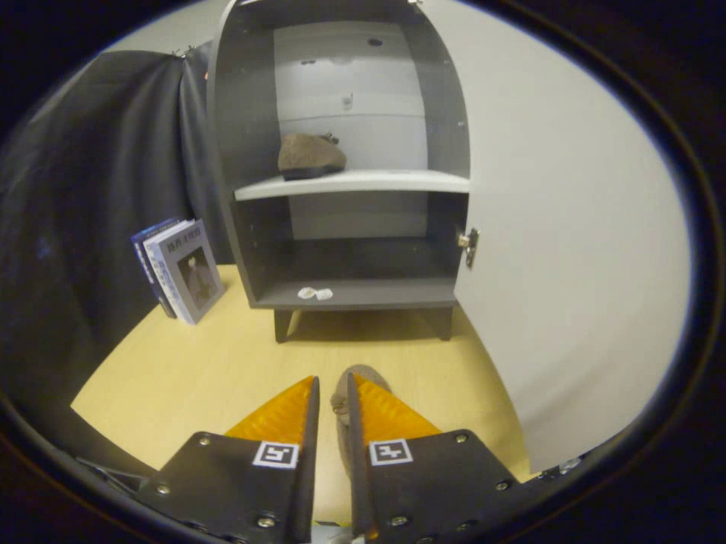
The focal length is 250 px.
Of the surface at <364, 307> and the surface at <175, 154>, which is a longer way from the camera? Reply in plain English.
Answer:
It's the surface at <175, 154>.
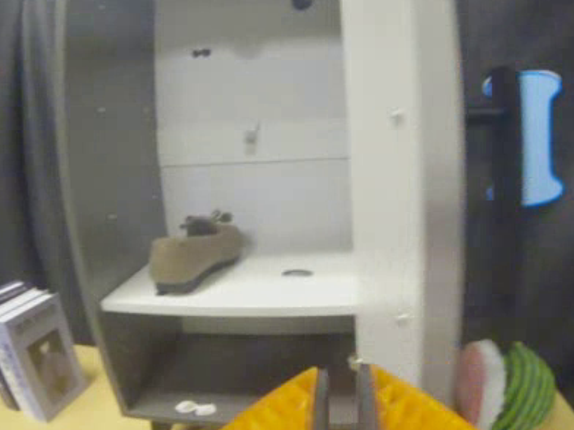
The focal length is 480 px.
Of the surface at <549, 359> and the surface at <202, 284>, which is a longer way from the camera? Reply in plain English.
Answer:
It's the surface at <549, 359>.
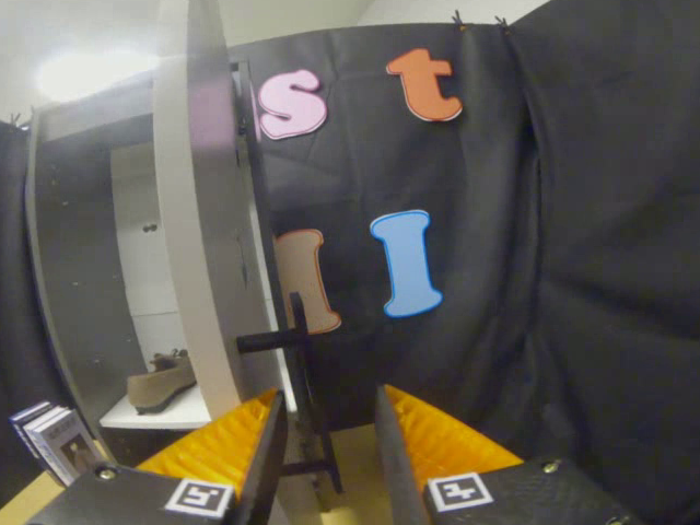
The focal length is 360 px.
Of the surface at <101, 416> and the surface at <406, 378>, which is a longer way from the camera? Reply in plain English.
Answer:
It's the surface at <406, 378>.
